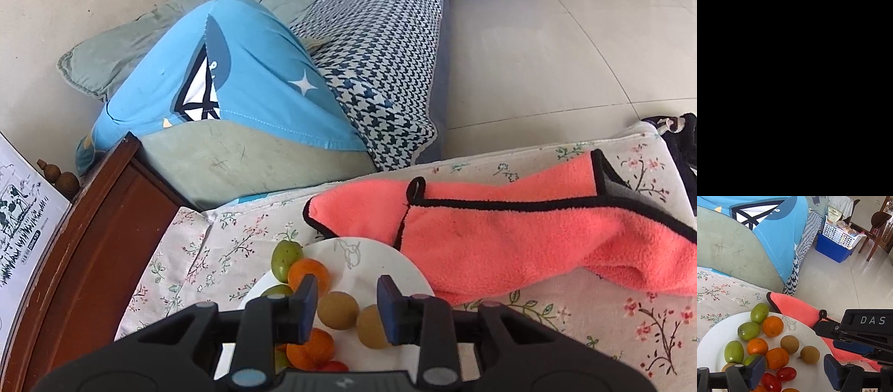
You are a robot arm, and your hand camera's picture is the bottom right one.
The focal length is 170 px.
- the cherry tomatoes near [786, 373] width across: 3 centimeters
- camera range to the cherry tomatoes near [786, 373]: 21 centimeters
